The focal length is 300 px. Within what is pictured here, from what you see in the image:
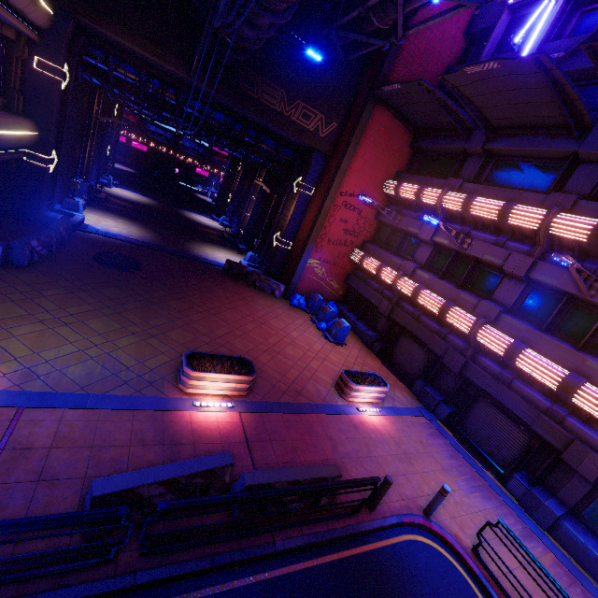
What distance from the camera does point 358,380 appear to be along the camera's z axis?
11.9 meters

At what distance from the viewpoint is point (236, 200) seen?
34719 millimetres

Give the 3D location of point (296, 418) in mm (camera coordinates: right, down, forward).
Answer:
(-76, 3860, 9688)

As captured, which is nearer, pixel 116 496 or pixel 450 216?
pixel 116 496

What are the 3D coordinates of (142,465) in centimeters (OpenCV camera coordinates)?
(-333, 355, 636)

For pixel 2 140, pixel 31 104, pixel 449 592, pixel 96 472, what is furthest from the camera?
pixel 31 104

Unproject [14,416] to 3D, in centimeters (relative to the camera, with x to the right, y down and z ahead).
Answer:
(-593, 244, 623)

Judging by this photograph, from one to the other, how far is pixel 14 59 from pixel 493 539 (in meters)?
23.9

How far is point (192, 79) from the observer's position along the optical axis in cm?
1454

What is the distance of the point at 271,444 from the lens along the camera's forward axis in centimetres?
829

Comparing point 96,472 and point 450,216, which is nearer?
point 96,472

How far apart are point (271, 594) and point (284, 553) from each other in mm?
709

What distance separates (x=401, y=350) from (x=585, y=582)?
390 inches

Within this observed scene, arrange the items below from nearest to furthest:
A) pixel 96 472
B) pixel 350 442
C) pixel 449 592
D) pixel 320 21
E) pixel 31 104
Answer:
pixel 96 472, pixel 449 592, pixel 350 442, pixel 31 104, pixel 320 21

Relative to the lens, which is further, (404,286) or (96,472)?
(404,286)

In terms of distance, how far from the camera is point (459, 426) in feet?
42.9

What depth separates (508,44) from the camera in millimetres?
15008

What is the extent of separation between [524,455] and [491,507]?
2533 millimetres

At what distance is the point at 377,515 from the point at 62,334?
1016 cm

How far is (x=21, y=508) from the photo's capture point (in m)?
4.95

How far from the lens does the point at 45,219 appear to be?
15086mm

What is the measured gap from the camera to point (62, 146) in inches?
619

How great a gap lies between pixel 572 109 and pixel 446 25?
9999 millimetres
